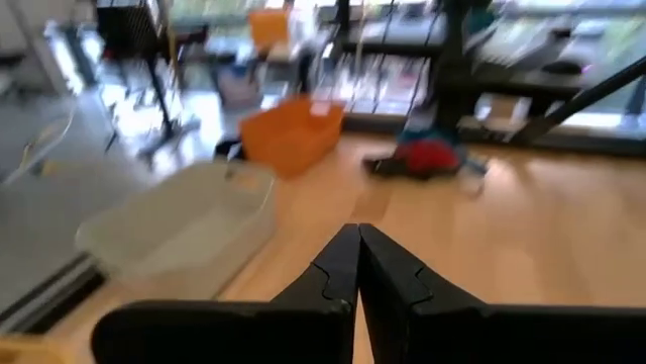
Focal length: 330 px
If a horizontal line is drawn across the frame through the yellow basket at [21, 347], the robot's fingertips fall above it.
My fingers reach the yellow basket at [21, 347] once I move 22.3 cm to the left, 12.9 cm down and 7.8 cm forward.
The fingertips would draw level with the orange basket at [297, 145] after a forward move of 43.6 cm.
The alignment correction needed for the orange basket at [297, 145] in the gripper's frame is 5.9 cm to the left and 6.8 cm down.
